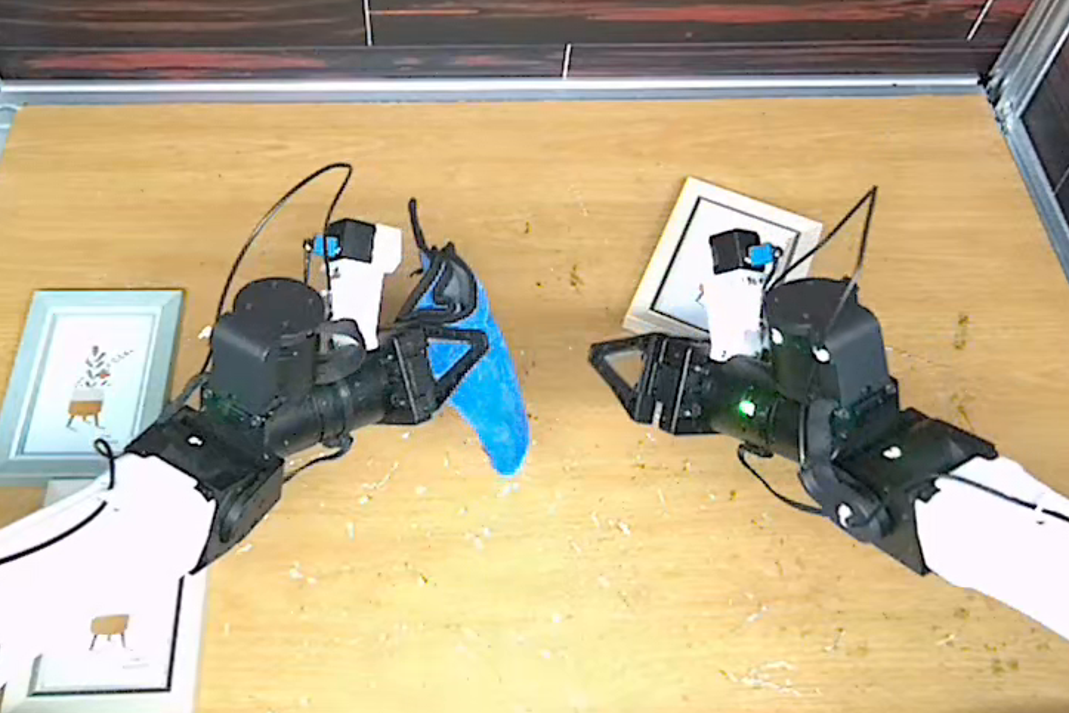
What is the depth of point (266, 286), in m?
0.684
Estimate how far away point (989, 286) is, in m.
1.069
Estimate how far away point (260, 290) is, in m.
0.681
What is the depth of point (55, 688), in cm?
81.9
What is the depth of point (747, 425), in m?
0.726
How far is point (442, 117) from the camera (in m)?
1.210
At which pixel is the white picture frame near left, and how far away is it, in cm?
(139, 654), 83.9 cm
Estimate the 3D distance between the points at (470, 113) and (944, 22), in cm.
53.5
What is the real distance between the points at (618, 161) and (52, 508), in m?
0.757
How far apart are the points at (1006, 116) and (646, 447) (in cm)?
64.3
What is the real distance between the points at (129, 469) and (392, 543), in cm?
34.2
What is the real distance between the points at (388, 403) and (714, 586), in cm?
34.3
